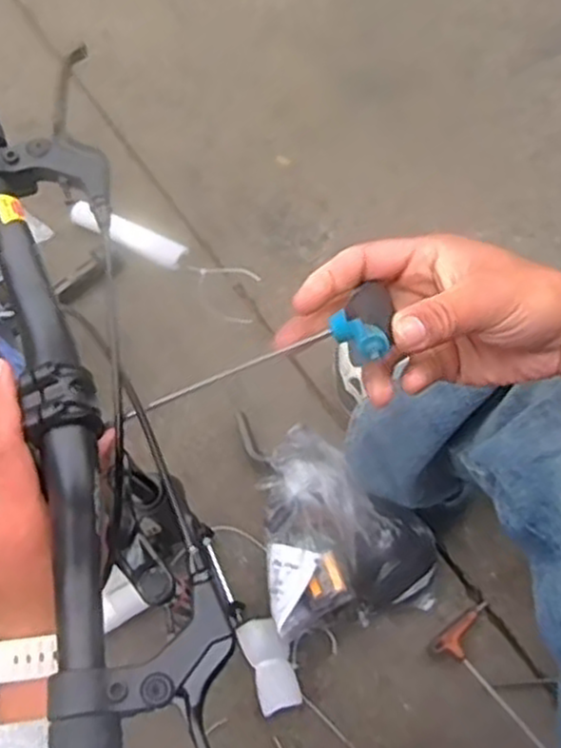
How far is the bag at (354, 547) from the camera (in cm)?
92.7
